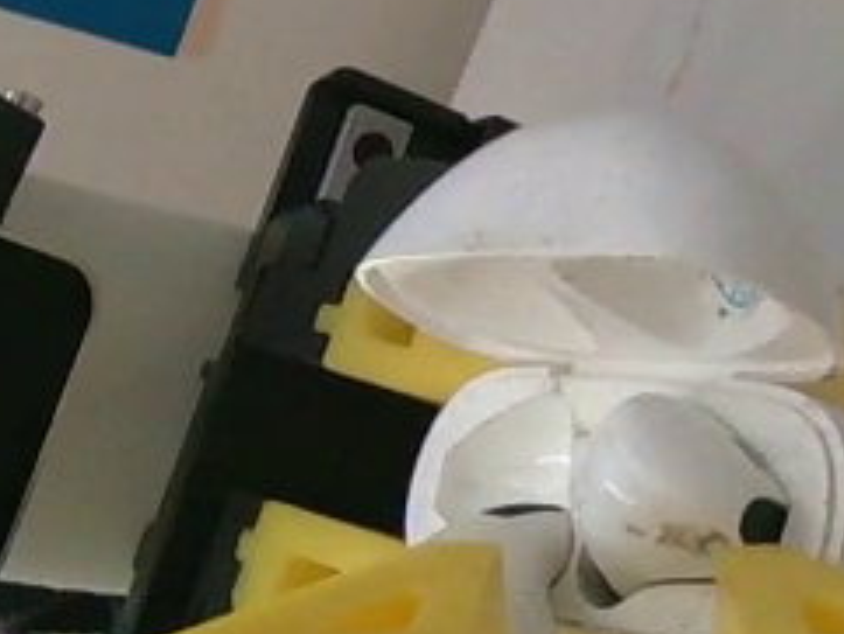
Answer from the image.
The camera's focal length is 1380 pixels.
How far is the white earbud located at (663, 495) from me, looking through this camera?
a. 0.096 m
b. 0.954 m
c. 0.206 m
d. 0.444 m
a. 0.096 m
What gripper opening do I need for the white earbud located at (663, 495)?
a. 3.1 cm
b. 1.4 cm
b. 1.4 cm
